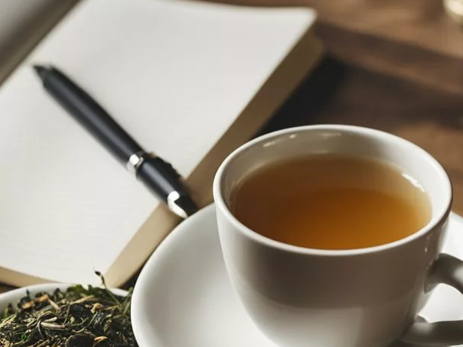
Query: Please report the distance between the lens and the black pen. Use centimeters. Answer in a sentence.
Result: The z-distance from the camera to the black pen is 61.3 cm.
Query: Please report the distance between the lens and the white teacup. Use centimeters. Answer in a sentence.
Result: The z-distance from the camera to the white teacup is 46.3 cm.
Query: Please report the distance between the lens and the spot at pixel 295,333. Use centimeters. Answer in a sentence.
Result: The z-distance from the camera to the spot at pixel 295,333 is 48.6 cm.
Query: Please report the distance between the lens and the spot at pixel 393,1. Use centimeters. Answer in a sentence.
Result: The z-distance from the camera to the spot at pixel 393,1 is 77.4 cm.
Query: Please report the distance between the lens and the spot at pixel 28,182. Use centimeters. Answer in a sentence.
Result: The z-distance from the camera to the spot at pixel 28,182 is 61.5 cm.
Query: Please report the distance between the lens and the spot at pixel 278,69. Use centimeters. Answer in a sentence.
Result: The z-distance from the camera to the spot at pixel 278,69 is 65.7 cm.
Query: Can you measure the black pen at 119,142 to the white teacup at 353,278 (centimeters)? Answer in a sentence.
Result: The white teacup at 353,278 lies at a distance from the black pen at 119,142 of about 18.6 cm.
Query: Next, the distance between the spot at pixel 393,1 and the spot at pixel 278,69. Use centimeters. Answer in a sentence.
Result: The real-world distance between the spot at pixel 393,1 and the spot at pixel 278,69 is approximately 14.6 cm.
